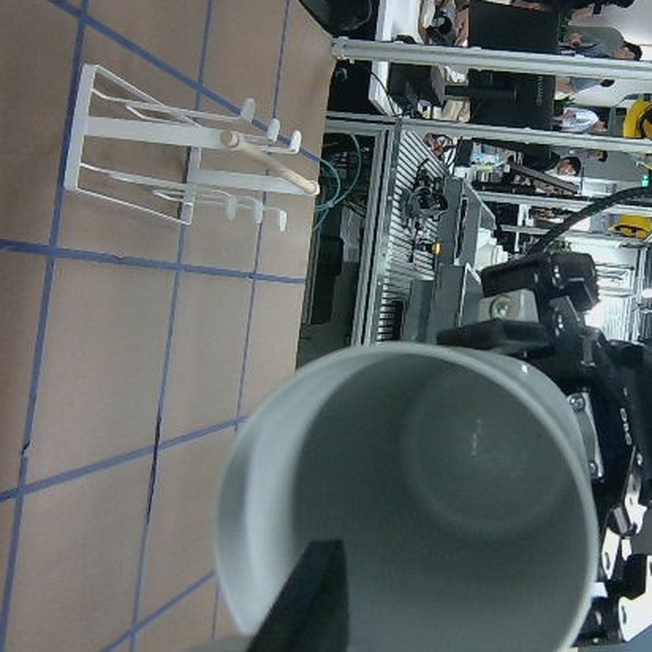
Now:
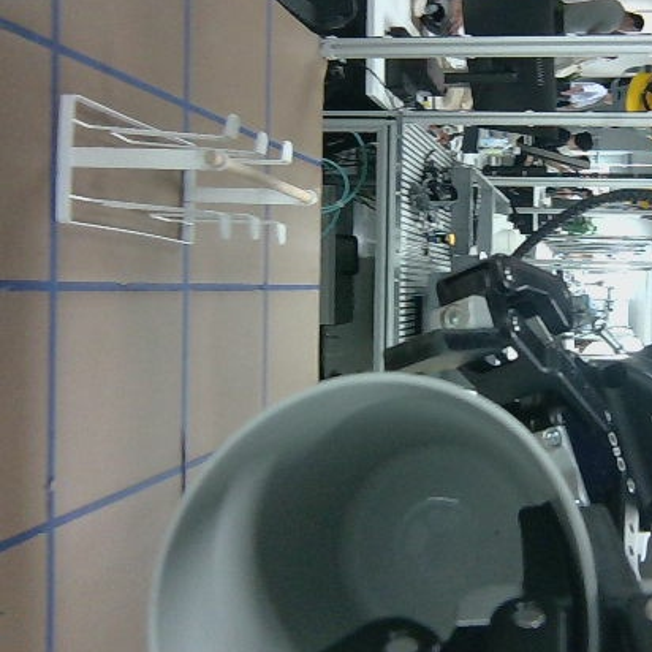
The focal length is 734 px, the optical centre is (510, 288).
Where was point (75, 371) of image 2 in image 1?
[66, 338]
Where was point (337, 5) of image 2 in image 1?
[352, 7]
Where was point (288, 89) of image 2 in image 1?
[296, 83]
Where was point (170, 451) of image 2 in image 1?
[144, 430]
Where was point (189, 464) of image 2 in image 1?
[162, 445]
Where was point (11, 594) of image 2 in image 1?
out of view
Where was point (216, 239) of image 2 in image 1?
[214, 222]
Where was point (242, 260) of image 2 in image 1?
[235, 246]
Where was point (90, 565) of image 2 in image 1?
[61, 535]
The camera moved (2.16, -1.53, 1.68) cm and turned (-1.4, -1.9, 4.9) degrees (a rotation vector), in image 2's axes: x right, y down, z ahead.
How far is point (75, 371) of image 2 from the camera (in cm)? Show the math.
In image 1: (66, 338)
Lens distortion: small
With the camera's turn undone = (66, 338) rotated by (1.4, 1.9, -4.9) degrees = (104, 355)
Disparity in x = 104 - 75 = 29 px
Pixels from centre = 104 - 510 = -406 px
Depth = (focal length * move right - pixels from centre * move ahead) / disparity = (734 * 2.16 - (-406) * 1.68) / 29 = (1585.44 - (-682.08)) / 29 = 2267.52 / 29 = 78.2 cm
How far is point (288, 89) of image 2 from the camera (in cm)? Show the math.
In image 1: (296, 83)
Lens distortion: small
With the camera's turn undone = (296, 83) rotated by (1.4, 1.9, -4.9) degrees = (303, 84)
Disparity in x = 303 - 288 = 15 px
Pixels from centre = 303 - 510 = -207 px
Depth = (focal length * move right - pixels from centre * move ahead) / disparity = (734 * 2.16 - (-207) * 1.68) / 15 = (1585.44 - (-347.76)) / 15 = 1933.2 / 15 = 128.9 cm
